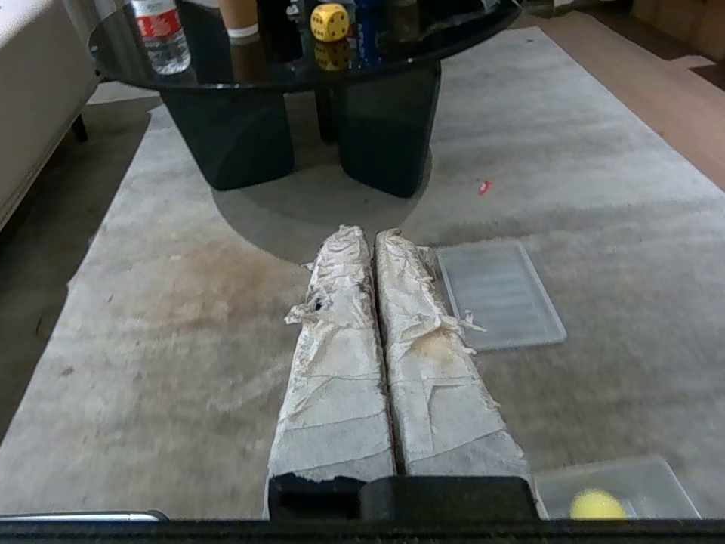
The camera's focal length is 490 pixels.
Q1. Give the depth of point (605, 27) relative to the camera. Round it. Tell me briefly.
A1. The distance from the camera to point (605, 27) is 204 centimetres.

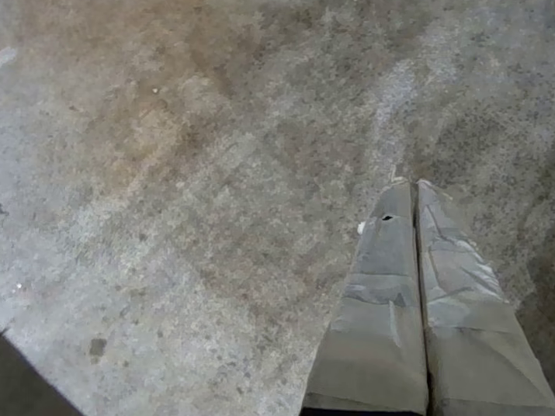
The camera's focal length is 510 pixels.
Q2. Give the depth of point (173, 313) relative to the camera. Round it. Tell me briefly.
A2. The distance from the camera to point (173, 313) is 61 centimetres.

